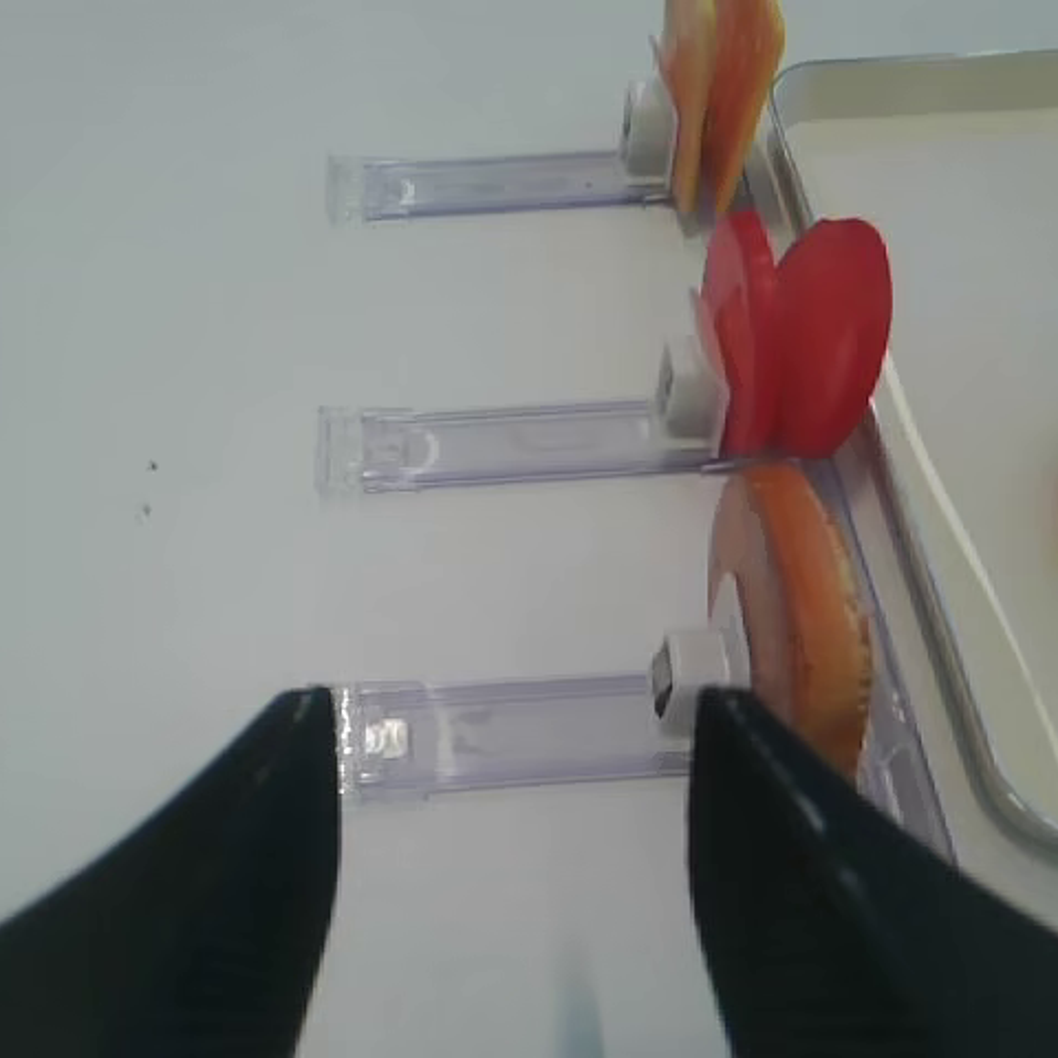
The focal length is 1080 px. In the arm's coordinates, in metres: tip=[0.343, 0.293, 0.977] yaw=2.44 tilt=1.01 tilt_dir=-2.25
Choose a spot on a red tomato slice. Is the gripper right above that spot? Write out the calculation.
Red tomato slice: at (836, 274)
Going straight down, the gripper lands at: (544, 1050)
Gap right in the picture ≈ 0.100 m
Gap up in the picture ≈ 0.205 m
Picture right, in the arm's axes = (cos(yaw), sin(yaw)) = (cos(2.44), sin(2.44)) = (-0.764, 0.645)
Picture up, in the arm's axes = (-sin(yaw), cos(yaw)) = (-0.645, -0.764)
Move = gap right × picture right + gap up × picture up = 0.100 × (-0.764, 0.645) + 0.205 × (-0.645, -0.764) = (-0.209, -0.092) m
New position = tip + move = (0.343, 0.293) + (-0.209, -0.092) = (0.134, 0.201) m
Distance to move = √((-0.209)² + (-0.092)²) = 0.228 m
Lined up (within 0.02 m)? 0.228 ≥ 0.02, so no
